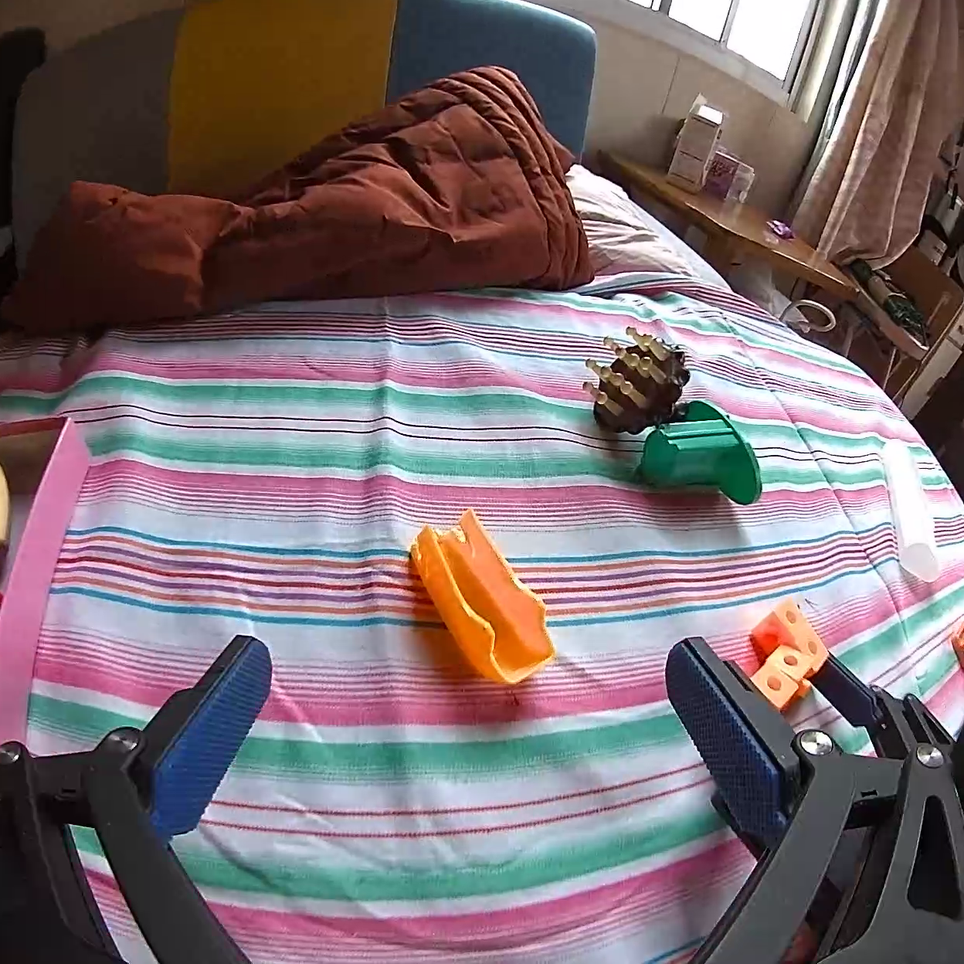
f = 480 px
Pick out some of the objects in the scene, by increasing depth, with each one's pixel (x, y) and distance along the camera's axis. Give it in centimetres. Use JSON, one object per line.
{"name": "orange plastic toy", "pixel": [498, 624], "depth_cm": 16.8}
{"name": "green toy", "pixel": [704, 448], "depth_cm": 22.9}
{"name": "brown spiky toy", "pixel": [642, 388], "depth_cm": 24.6}
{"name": "brown blanket", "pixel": [458, 182], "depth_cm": 33.3}
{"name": "white box", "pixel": [698, 137], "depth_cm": 69.0}
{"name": "pink box", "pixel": [723, 167], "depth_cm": 82.8}

